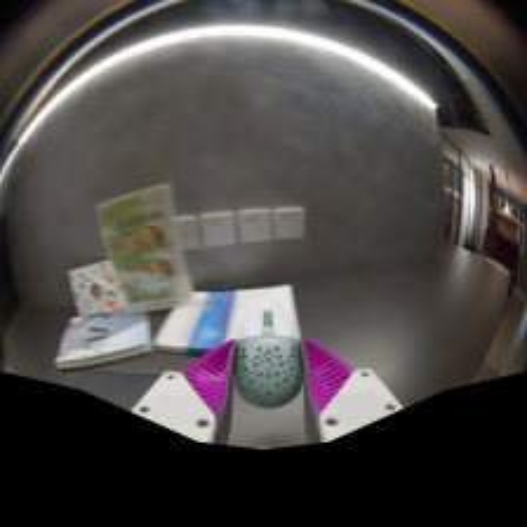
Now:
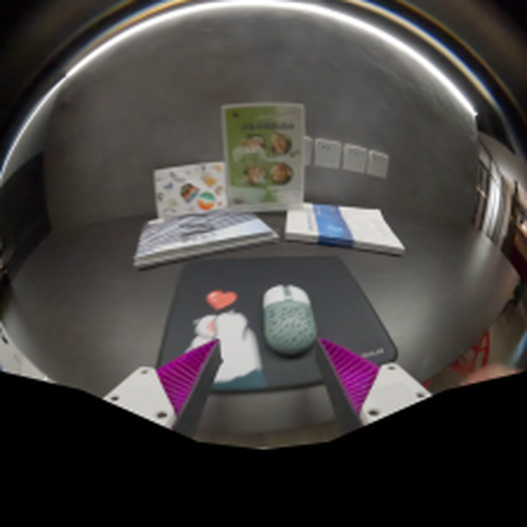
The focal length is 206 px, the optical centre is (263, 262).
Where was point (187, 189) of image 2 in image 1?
[94, 288]
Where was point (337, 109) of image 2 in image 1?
[224, 168]
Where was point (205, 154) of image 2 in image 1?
[103, 251]
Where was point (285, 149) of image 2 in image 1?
[158, 242]
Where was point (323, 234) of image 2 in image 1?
[191, 344]
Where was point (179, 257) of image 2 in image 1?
[81, 365]
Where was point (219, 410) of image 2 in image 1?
out of view
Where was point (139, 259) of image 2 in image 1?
[60, 363]
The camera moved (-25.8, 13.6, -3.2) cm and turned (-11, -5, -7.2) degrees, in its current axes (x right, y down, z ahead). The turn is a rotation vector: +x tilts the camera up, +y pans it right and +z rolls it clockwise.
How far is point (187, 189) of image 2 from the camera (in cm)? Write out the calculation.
In image 1: (94, 288)
Lens distortion: too large to triangulate
Depth ≈ 54.5 cm
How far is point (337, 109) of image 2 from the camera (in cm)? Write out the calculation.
In image 1: (224, 168)
Lens distortion: too large to triangulate
Depth ≈ 48.0 cm
